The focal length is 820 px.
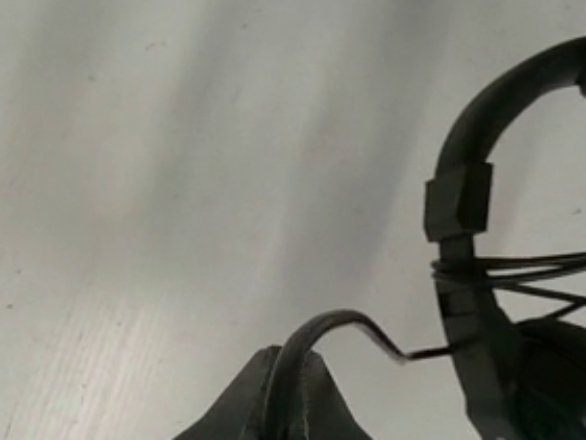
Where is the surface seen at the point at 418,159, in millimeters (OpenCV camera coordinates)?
(80, -38, 524)

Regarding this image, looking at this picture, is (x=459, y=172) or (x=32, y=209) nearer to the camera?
(x=459, y=172)

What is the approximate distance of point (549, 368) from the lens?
27.8cm

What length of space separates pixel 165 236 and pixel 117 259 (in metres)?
0.028

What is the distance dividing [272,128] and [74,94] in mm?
113

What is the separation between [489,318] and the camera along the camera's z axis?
28.3 centimetres

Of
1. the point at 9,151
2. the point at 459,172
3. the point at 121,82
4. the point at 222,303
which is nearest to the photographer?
the point at 459,172

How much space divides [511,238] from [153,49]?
306 millimetres

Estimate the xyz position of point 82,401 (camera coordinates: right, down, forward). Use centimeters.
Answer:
(-10.6, 9.2, 41.0)

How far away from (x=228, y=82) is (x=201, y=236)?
3.25 inches

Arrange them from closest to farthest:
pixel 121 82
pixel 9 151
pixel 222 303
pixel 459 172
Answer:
pixel 459 172, pixel 9 151, pixel 121 82, pixel 222 303

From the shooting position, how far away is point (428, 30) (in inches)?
20.27

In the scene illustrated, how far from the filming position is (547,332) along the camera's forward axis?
286 mm

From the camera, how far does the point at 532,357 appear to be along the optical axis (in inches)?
11.05

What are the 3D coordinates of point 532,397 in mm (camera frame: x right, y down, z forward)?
(83, 61, 275)

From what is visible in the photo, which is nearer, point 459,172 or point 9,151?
point 459,172

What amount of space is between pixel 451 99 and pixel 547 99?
0.328 feet

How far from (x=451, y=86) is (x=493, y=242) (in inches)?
4.68

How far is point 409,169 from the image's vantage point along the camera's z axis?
0.521m

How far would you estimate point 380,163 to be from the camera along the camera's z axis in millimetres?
506

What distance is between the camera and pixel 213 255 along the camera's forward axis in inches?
17.50

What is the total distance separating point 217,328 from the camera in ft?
1.482
